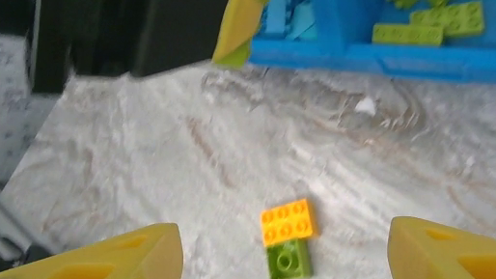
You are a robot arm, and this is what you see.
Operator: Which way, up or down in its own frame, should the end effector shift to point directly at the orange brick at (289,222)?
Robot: down
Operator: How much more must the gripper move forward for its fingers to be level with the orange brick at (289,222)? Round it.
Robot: 19cm
